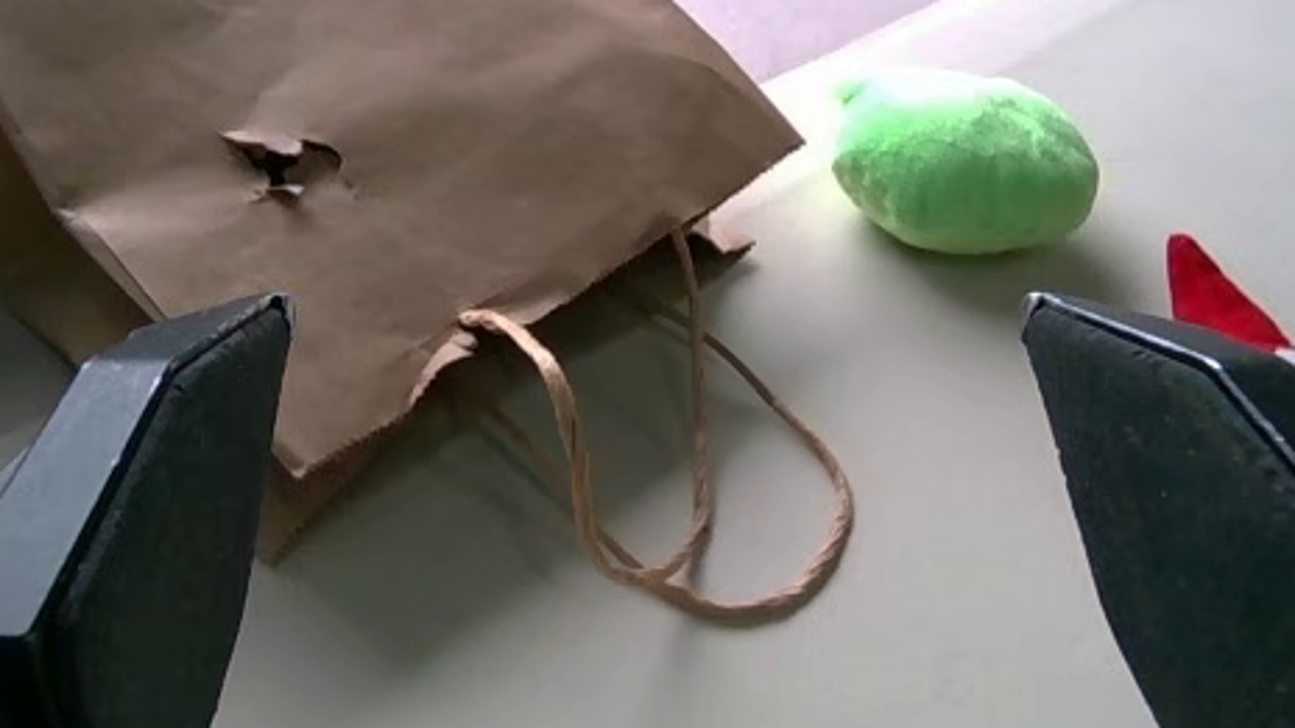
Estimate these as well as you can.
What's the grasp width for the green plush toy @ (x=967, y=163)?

83 millimeters

